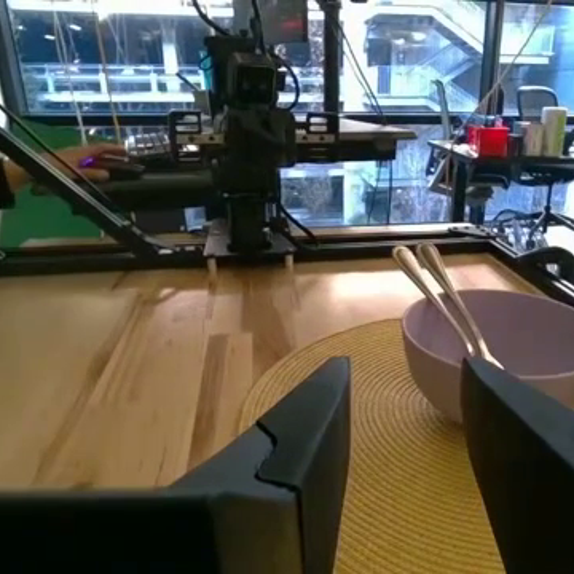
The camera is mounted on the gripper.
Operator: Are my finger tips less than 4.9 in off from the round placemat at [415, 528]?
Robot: no
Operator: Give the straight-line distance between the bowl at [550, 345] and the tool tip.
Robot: 13.3 in
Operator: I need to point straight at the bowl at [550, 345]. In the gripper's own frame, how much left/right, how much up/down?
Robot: right by 5.5 in / down by 5.2 in
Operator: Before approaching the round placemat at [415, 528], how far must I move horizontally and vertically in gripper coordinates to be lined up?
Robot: right by 0.7 in / down by 6.8 in
